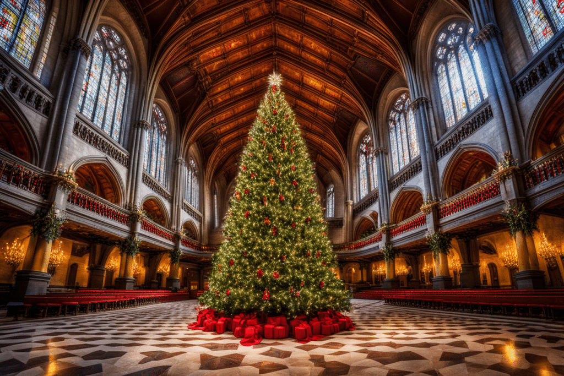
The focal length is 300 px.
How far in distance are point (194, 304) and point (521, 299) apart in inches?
590

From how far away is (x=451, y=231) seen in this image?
49.1 ft

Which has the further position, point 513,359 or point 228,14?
point 228,14

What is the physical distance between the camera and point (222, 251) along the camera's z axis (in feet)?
23.1

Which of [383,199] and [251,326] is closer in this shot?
[251,326]

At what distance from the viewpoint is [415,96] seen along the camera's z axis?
18.4m

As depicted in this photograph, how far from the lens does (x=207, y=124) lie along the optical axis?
29719mm

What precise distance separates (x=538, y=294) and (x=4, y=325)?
13.4 meters

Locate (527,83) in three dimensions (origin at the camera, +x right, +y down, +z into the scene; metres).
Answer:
(9.34, -3.97, 11.48)

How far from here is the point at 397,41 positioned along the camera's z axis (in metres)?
19.0

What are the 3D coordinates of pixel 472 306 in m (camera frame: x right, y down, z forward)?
(6.40, 3.98, 10.18)

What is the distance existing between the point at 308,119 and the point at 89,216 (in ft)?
74.9

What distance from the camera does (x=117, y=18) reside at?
1773cm

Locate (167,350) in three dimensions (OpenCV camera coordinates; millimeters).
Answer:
(-1681, 2379, 4430)

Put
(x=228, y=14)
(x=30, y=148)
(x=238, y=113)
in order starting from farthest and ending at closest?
(x=238, y=113), (x=228, y=14), (x=30, y=148)

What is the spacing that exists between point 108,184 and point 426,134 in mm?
18959

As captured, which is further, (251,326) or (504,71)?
(504,71)

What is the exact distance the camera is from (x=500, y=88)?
12227 millimetres

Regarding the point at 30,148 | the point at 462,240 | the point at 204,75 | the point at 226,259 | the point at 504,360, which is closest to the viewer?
the point at 504,360

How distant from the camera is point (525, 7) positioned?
12.2 m

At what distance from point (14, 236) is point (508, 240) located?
25.5m

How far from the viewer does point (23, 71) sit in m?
11.5

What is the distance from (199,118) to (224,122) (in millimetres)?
3569
